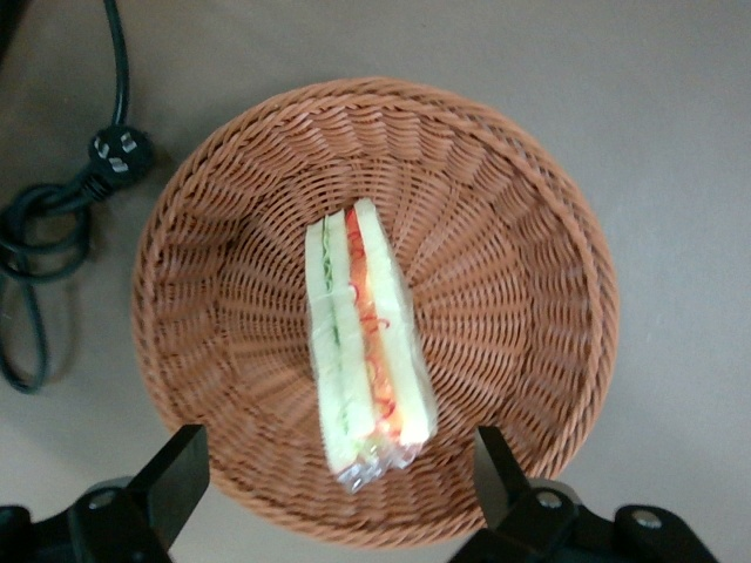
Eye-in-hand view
Q1. How should I move, left or right, to get my gripper in line with the round reddish-brown wicker basket at (515, 235)?
A1. Hmm, right.

Q2. Question for the scene: gripper goes 26cm ahead in its facing direction — is the round reddish-brown wicker basket at (515, 235) still beyond it? Yes or no?
A2. no

Q3. how do i move the hand so it points straight at the sandwich at (363, 347), left/right and up/down
A3. Approximately 0.5cm right and 1.3cm up.

Q4. gripper pushed 10cm where it points... still short of the sandwich at (363, 347)? Yes or no?
A4. no

Q5. What's the vertical misalignment between the gripper heading and the round reddish-brown wicker basket at (515, 235), seen in the wrist cam?
A5. Shift 6.4cm up to line up.

